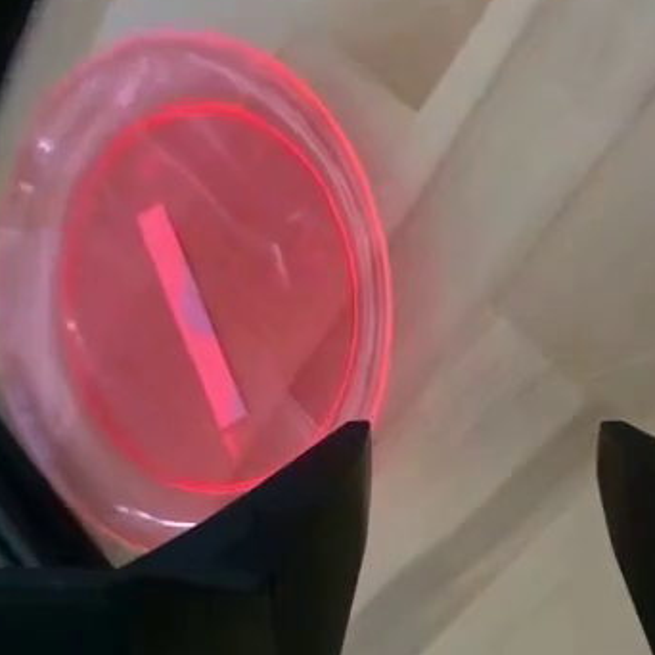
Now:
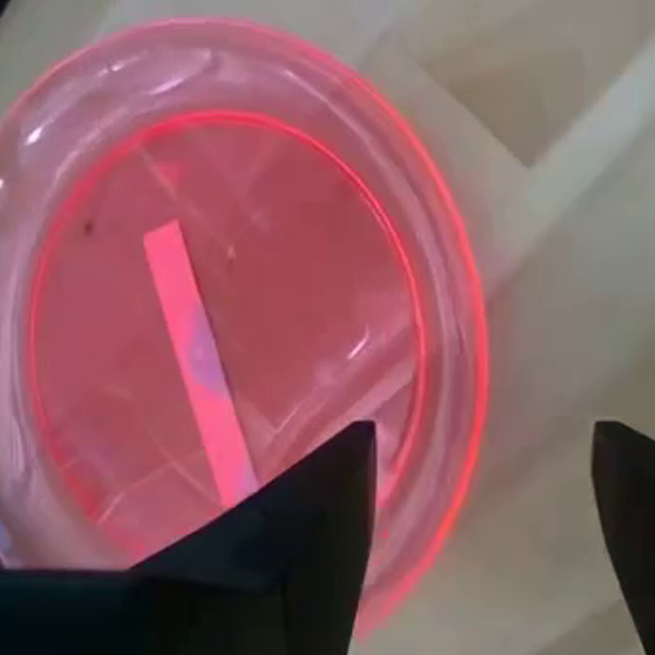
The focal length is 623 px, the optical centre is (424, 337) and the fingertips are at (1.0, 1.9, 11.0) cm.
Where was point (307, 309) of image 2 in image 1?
[265, 264]
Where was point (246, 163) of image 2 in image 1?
[204, 149]
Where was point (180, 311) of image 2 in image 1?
[174, 280]
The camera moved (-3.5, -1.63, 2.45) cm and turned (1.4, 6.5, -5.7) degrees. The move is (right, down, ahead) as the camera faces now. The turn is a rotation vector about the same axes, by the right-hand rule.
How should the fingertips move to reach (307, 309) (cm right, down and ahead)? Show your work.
Match in image 1: (265, 264)
Lens distortion: small
Without the rotation = (265, 264) rotated by (-1.4, -6.5, 5.7) degrees = (196, 258)
Disparity in x = 196 - 307 = -111 px
Pixels from centre = 196 - 424 = -228 px
Depth = (focal length · move right - pixels from centre · move ahead) / disparity = (623 · (-3.5) - (-228) · 2.45) / (-111) = (-2180.5 - (-558.6)) / (-111) = -1621.9 / (-111) = 14.6 cm
Right of the camera = (x - centre x) · depth / focal length = (307 - 424) · 14.6 / 623 = -2.7 cm
Down from the camera = (y - centre y) · depth / focal length = (309 - 337) · 14.6 / 623 = -0.7 cm
Offset = (right, down, depth) - fingertips = (-2.7, -0.7, 14.6) - (1.0, 1.9, 11.0) = (-3.7, -2.6, 3.6) cm
If I closed now, would that point be between the fingertips? no
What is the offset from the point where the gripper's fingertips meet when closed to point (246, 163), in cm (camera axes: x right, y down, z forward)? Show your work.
Match in image 1: (204, 149)
Lens distortion: small
Without the rotation = (204, 149) rotated by (-1.4, -6.5, 5.7) degrees = (143, 132)
Disparity in x = 143 - 246 = -103 px
Pixels from centre = 143 - 424 = -281 px
Depth = (focal length · move right - pixels from centre · move ahead) / disparity = (623 · (-3.5) - (-281) · 2.45) / (-103) = (-2180.5 - (-688.45)) / (-103) = -1492.05 / (-103) = 14.5 cm
Right of the camera = (x - centre x) · depth / focal length = (246 - 424) · 14.5 / 623 = -4.1 cm
Down from the camera = (y - centre y) · depth / focal length = (163 - 337) · 14.5 / 623 = -4.0 cm
Offset = (right, down, depth) - fingertips = (-4.1, -4.0, 14.5) - (1.0, 1.9, 11.0) = (-5.1, -5.9, 3.5) cm
If I closed now, would that point be between the fingertips? no
